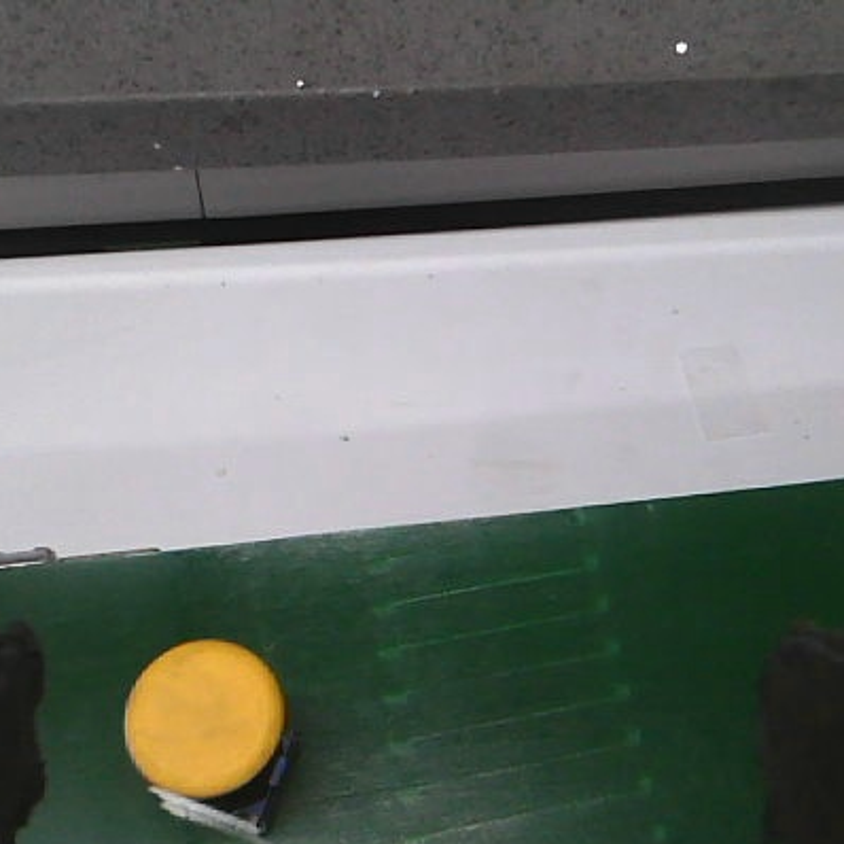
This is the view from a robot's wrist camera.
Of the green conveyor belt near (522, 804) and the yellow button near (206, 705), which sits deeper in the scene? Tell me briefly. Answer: The green conveyor belt is further away.
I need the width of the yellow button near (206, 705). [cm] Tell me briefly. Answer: It measures about 3.8cm.
